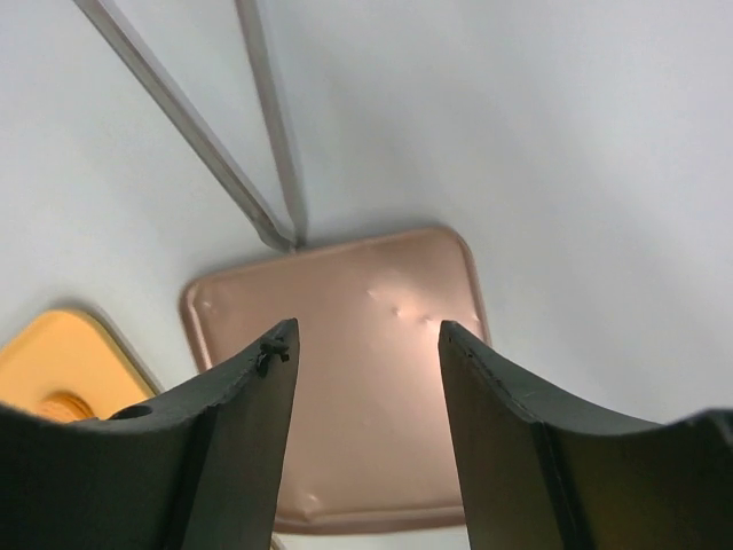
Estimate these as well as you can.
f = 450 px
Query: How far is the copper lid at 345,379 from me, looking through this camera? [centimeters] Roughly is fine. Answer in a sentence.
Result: From the viewpoint of this photo, the copper lid at 345,379 is 28 cm away.
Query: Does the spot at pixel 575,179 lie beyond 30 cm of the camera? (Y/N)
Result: N.
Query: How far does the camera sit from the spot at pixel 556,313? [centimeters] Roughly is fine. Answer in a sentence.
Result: The z-distance from the camera to the spot at pixel 556,313 is 24 cm.
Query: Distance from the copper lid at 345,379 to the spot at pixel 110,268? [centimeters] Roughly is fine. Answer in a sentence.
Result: The straight-line distance between the spot at pixel 110,268 and the copper lid at 345,379 is 17 cm.
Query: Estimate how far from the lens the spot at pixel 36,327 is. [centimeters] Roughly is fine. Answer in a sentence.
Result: The distance from the camera to the spot at pixel 36,327 is 32 cm.
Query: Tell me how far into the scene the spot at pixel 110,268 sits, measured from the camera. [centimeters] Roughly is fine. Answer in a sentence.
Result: From where the picture was taken, the spot at pixel 110,268 is about 30 cm away.
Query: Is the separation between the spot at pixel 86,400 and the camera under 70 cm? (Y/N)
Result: Y.
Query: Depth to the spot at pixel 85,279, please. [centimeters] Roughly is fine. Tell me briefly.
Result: The depth of the spot at pixel 85,279 is 30 cm.
